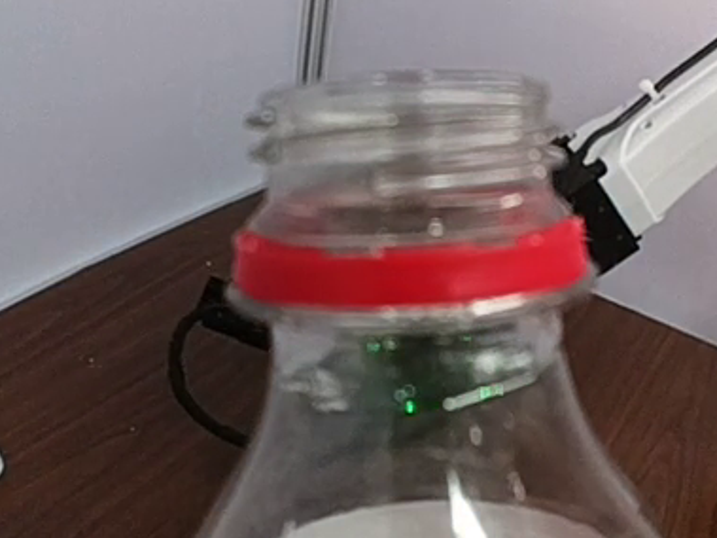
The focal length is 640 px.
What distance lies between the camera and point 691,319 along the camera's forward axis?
73.4 cm

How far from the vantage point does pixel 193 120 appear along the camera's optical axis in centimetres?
77.8

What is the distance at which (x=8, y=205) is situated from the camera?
59.3 cm

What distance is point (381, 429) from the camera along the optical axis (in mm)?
63

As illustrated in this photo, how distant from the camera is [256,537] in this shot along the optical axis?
65 millimetres

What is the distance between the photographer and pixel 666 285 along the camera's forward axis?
74.1 centimetres

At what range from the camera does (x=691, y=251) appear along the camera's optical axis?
70.6cm

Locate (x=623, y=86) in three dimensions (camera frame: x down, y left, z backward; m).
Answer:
(-0.218, -0.304, -0.678)

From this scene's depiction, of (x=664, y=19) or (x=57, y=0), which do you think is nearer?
(x=57, y=0)

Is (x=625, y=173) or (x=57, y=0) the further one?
(x=57, y=0)

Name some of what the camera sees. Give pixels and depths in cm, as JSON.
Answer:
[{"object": "red-labelled bottle", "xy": [424, 470], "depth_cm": 6.1}]

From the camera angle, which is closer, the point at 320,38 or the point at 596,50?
the point at 596,50

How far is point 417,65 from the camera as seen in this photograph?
2.734 ft

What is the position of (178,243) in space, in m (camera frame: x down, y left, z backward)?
(-0.032, 0.215, -0.741)

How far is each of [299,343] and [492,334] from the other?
20 mm

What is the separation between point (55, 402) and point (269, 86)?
0.546 meters

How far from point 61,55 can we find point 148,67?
119 millimetres

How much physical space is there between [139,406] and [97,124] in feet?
1.096
